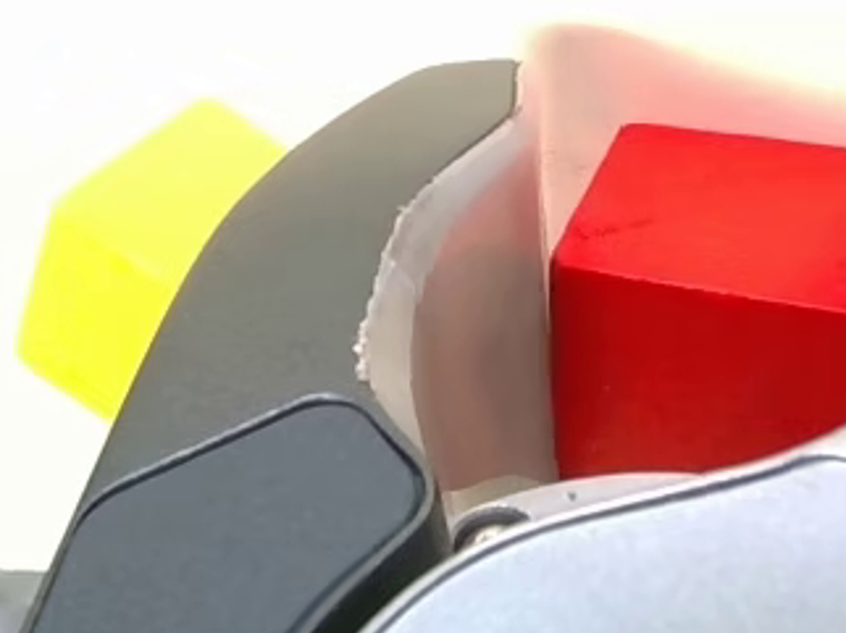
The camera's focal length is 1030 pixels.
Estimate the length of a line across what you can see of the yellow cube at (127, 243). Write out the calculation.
Physical size ≈ 5.6 cm
Opposite edges: (42, 377), (218, 103)
Size in pixels = √((218 − 42)² + (377 − 103)²) = 326 px
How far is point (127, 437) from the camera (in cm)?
7.4
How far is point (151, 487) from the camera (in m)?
0.07
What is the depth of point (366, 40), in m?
0.17
